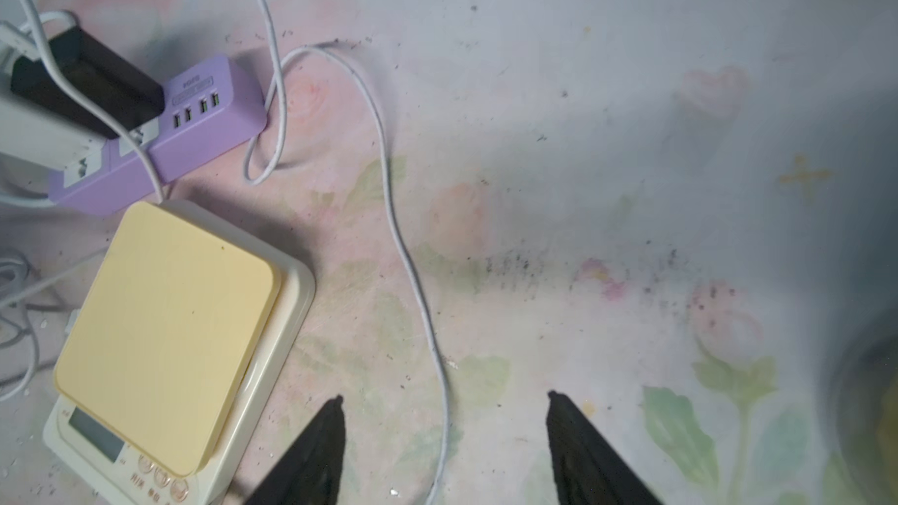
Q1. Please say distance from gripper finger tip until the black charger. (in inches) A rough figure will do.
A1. Roughly 11 inches

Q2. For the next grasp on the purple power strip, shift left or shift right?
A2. Left

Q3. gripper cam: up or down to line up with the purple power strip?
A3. Up

